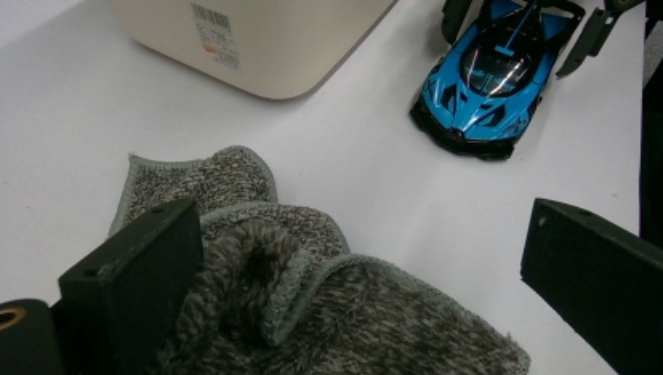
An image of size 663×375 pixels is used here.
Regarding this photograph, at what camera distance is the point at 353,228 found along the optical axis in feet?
0.615

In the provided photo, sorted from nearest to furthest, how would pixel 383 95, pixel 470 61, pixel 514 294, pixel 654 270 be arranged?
pixel 654 270
pixel 514 294
pixel 470 61
pixel 383 95

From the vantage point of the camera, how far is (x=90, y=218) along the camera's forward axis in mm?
188

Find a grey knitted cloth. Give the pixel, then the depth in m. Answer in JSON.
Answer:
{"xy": [313, 308], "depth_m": 0.136}

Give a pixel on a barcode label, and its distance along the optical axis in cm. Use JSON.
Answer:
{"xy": [210, 26], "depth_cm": 18.4}

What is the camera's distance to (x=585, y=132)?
0.226 metres

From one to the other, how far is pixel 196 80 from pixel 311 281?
180mm

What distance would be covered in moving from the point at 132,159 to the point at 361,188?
13.7 centimetres

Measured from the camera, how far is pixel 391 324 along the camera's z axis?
0.137m

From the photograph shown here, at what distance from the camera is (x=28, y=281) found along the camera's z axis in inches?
6.71

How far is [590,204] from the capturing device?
7.76 inches

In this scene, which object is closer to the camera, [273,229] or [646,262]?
[646,262]

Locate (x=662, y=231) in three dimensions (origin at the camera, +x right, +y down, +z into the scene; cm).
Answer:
(24.8, 3.3, 25.8)

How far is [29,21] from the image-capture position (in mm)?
279

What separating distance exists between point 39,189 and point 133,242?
182mm

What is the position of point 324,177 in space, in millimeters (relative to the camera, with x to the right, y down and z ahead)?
(-4, -6, 204)

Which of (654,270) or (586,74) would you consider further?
(586,74)

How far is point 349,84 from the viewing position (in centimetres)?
24.6

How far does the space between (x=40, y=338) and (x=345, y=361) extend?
107 mm
